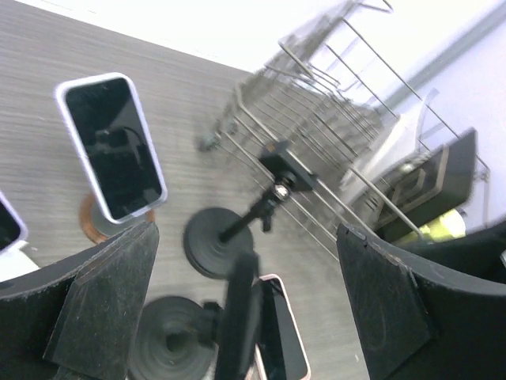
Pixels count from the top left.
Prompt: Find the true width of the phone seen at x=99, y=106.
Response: 7.8 cm

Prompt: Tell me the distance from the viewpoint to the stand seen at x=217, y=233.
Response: 45.8 cm

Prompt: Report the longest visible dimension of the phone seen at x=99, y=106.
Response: 15.4 cm

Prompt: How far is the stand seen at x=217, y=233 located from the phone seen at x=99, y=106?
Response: 23.3 cm

